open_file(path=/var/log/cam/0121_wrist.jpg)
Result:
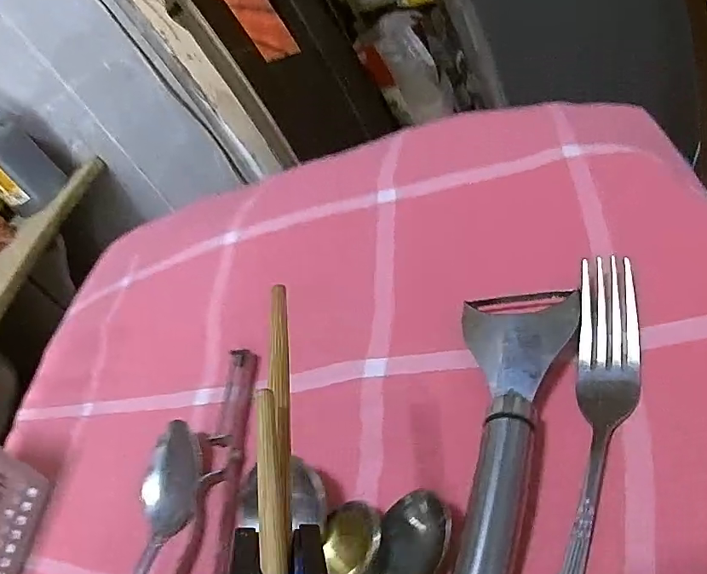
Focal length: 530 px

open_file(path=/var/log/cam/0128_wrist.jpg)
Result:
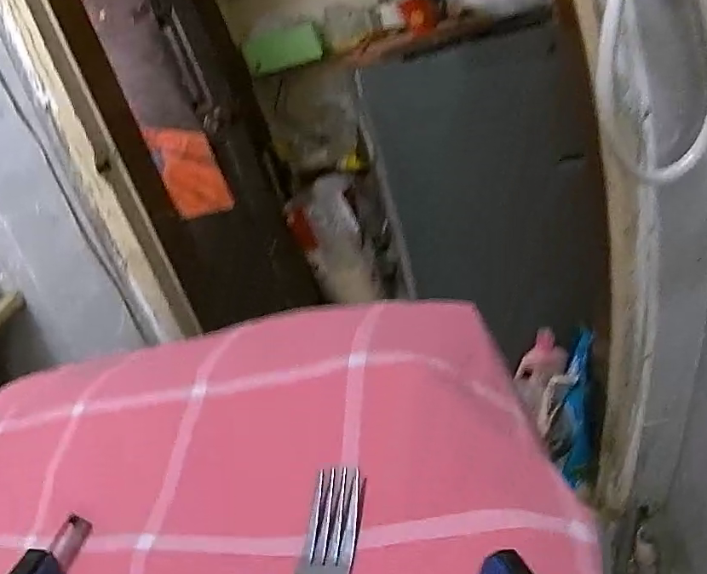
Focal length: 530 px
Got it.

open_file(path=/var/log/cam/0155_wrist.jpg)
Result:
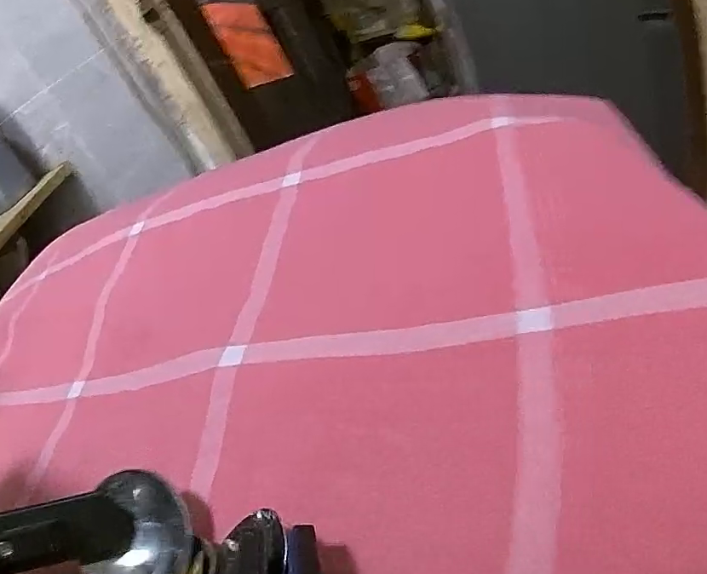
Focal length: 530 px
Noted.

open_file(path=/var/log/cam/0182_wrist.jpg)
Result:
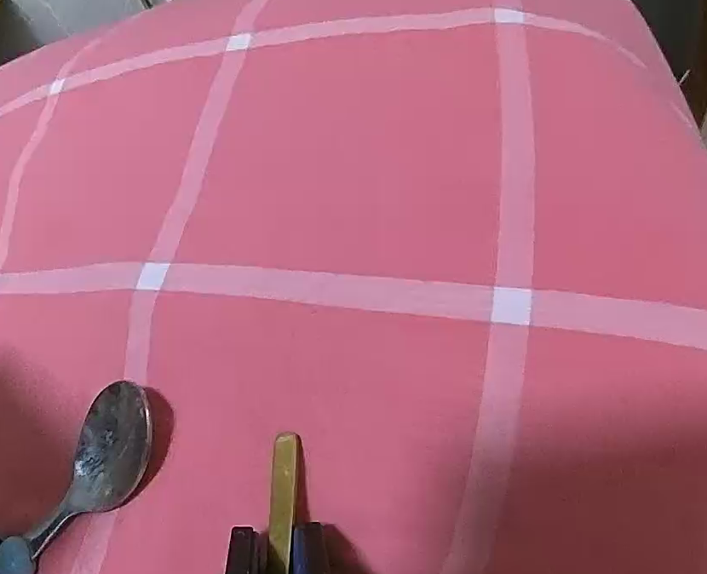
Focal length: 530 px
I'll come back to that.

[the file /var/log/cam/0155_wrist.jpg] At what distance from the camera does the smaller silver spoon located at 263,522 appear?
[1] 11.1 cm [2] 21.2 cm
1

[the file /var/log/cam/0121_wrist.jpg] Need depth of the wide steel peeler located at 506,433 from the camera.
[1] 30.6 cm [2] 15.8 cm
2

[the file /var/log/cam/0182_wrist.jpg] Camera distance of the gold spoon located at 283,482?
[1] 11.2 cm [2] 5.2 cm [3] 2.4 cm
1

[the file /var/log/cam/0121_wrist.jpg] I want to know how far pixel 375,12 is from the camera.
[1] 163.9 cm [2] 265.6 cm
1

